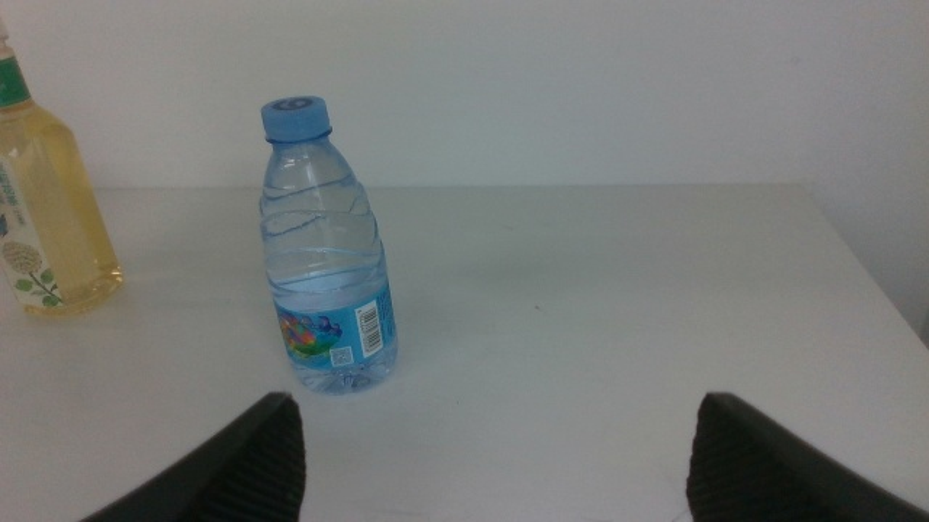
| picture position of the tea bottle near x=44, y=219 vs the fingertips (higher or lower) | higher |
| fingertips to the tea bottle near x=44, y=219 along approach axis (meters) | 0.329 |
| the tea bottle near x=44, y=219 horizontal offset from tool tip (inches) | left by 11.6 |
